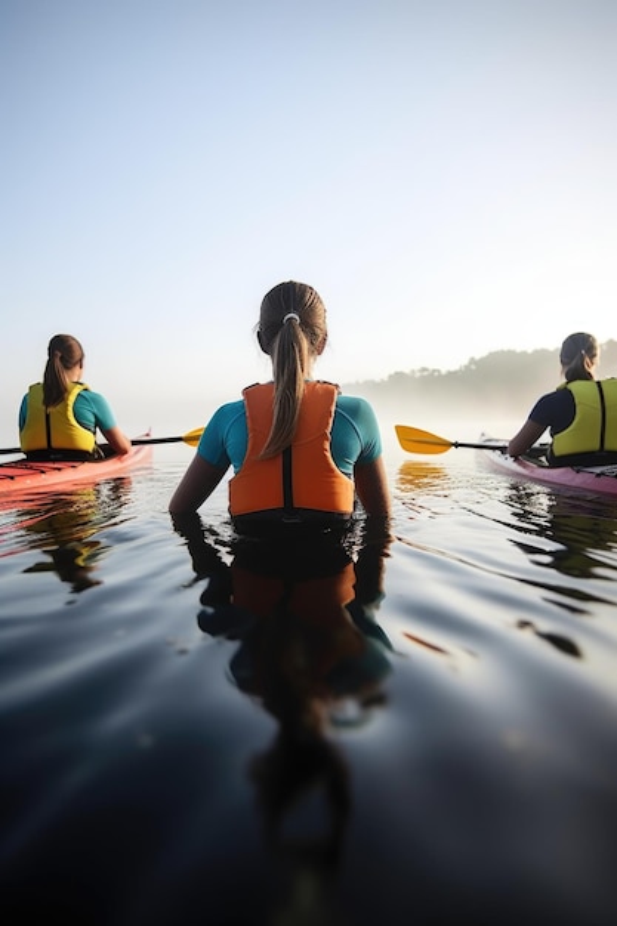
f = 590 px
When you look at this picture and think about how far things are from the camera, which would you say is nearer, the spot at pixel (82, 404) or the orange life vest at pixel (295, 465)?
orange life vest at pixel (295, 465)
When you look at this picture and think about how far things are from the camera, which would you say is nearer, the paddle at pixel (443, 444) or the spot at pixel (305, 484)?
spot at pixel (305, 484)
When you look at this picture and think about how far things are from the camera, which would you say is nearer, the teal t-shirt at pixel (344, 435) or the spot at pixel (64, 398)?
teal t-shirt at pixel (344, 435)
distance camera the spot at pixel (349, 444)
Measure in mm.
1422
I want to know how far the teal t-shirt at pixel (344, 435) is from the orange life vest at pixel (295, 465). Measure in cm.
14.3
